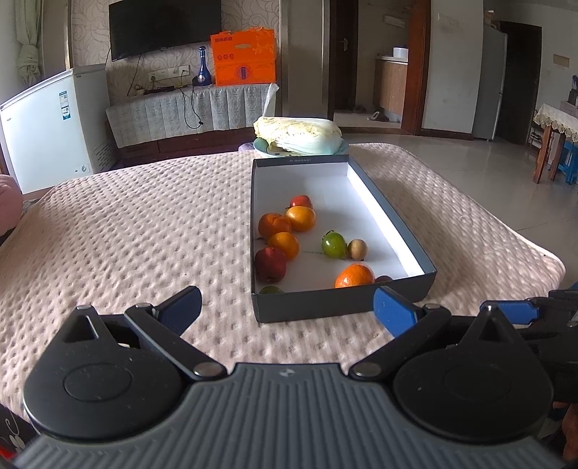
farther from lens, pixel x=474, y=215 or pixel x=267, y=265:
pixel x=474, y=215
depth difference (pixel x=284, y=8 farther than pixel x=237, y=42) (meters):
0.21
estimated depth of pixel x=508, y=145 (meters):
2.74
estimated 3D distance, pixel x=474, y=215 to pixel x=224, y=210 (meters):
0.41
